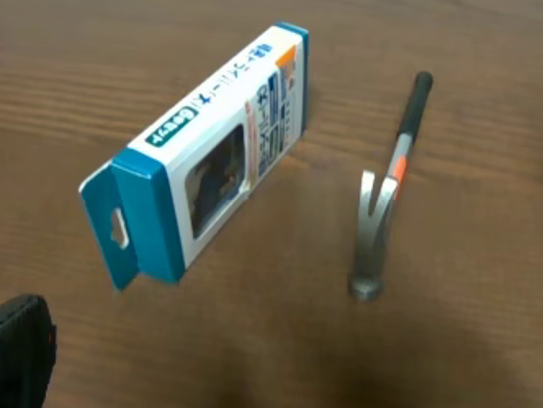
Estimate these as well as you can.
Operator: Need the box at (162, 195)'s length. Use cm.
Robot: 14.6 cm.
